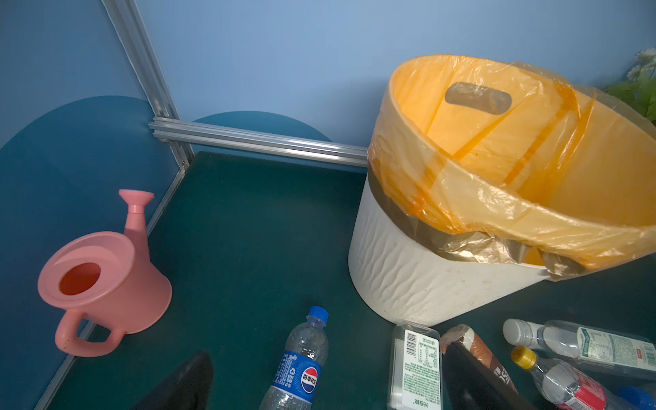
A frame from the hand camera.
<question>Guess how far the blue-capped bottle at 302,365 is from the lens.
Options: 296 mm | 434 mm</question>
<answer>296 mm</answer>
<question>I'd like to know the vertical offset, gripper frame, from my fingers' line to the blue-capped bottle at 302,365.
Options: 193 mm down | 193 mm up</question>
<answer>193 mm down</answer>
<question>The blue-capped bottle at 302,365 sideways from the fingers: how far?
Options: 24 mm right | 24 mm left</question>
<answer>24 mm left</answer>
